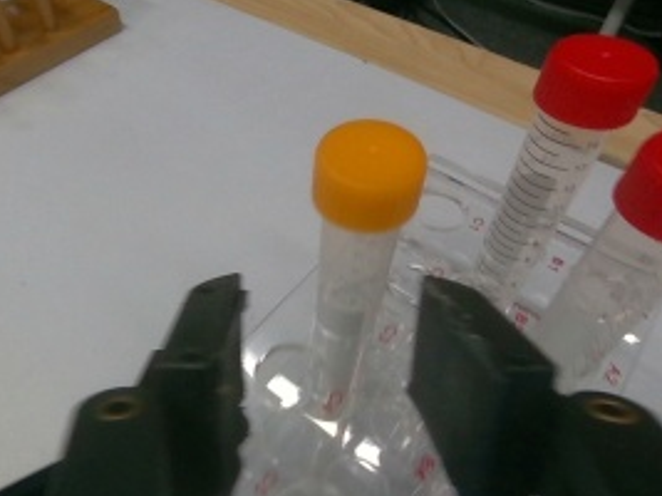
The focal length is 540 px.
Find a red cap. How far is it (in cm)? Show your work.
Pixel: (596, 80)
Edge pixels: (549, 57), (640, 103)
Size in the image = sqrt((640 - 549)**2 + (103 - 57)**2) = 102 px
Physical size ~ 2.0 cm
Distance = focal length * physical size / size in the image = 540 * 2.0 / 102 = 10.6 cm
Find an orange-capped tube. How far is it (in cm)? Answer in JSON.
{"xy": [370, 157], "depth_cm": 9.8}
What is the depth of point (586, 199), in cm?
26.5
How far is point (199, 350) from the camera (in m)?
0.077
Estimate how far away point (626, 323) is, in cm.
11.1
